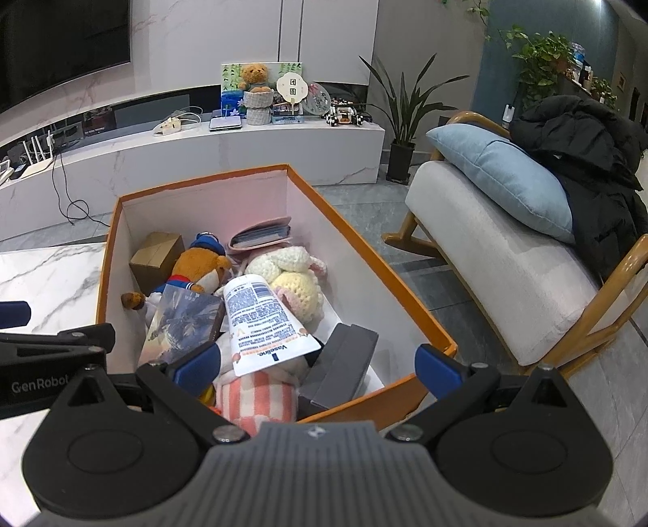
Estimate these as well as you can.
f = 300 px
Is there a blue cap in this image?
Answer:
yes
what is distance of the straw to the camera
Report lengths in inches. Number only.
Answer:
not in this picture
